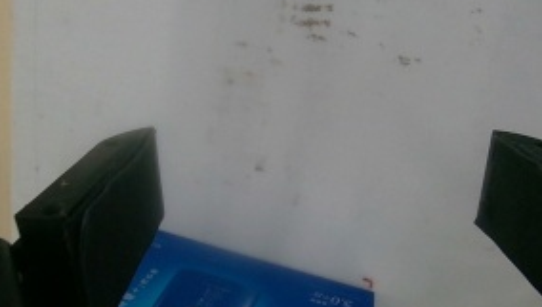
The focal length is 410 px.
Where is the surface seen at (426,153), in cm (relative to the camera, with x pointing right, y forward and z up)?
(12.0, 31.7, 0.0)

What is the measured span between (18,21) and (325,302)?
35.8cm

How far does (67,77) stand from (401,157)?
0.295 metres

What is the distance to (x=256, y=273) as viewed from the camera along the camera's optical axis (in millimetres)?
349

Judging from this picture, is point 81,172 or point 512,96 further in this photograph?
point 512,96

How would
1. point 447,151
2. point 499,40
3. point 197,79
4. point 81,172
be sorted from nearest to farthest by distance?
point 81,172
point 499,40
point 447,151
point 197,79

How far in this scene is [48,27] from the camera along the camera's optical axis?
35.9 centimetres

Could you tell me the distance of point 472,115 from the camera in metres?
0.302

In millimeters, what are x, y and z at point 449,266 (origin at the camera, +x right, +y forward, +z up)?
(145, 336, -92)

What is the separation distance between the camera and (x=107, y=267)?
0.079 meters

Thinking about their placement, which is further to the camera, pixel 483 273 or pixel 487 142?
pixel 483 273

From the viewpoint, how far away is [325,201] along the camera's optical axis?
0.344 meters

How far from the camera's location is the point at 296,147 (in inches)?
13.29

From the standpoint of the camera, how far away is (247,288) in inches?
12.95

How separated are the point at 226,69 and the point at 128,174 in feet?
0.843

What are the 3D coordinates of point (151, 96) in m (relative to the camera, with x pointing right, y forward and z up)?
(-0.102, 0.354, 0.049)

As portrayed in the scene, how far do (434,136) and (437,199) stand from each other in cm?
5.1

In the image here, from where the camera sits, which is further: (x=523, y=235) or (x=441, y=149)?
(x=441, y=149)

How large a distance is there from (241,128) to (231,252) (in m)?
0.113

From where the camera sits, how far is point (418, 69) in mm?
302

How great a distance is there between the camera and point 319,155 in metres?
0.335

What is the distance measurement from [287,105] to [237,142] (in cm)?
5.3

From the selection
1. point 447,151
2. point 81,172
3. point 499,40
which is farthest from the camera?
point 447,151
